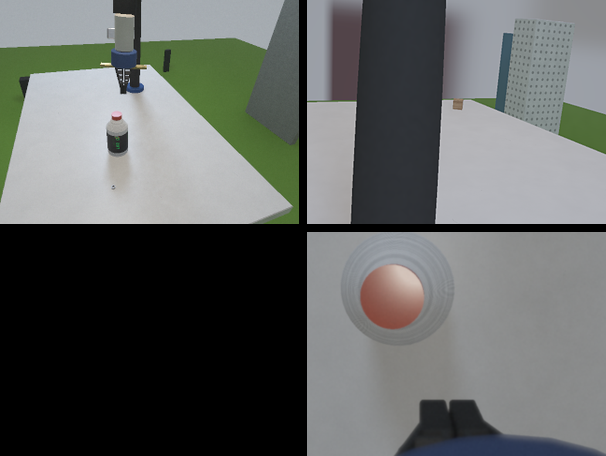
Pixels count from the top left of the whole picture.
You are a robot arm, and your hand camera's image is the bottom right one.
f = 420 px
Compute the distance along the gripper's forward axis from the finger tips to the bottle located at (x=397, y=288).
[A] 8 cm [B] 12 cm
A
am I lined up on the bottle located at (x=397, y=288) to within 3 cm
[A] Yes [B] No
B
